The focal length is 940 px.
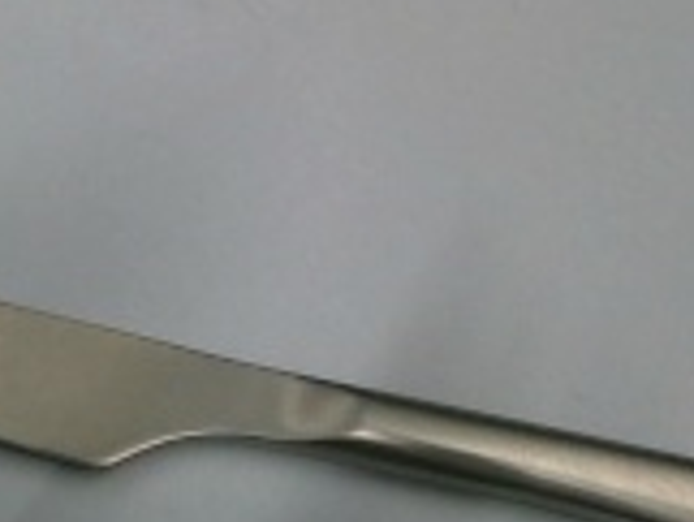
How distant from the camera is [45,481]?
0.13 m

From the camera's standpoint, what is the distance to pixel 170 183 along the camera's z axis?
164 mm

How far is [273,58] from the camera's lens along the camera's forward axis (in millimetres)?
185

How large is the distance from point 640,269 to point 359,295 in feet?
0.17

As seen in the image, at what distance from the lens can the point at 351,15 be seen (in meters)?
0.20

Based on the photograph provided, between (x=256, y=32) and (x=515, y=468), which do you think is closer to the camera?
(x=515, y=468)

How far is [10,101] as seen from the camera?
0.17 m

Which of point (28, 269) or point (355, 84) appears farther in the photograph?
point (355, 84)

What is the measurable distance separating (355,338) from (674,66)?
102 millimetres

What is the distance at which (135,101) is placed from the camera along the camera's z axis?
172 mm

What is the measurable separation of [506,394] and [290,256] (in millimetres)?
41

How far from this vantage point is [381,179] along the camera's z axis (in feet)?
0.58

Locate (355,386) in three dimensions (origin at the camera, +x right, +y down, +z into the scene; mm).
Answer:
(1, 19, 150)

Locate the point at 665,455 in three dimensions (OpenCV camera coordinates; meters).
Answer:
(0.048, 0.029, 0.157)

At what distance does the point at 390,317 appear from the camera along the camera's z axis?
0.16 meters

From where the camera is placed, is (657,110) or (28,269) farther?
(657,110)

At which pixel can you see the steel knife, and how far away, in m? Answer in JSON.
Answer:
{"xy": [135, 394], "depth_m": 0.140}

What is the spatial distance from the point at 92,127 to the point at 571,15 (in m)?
0.11
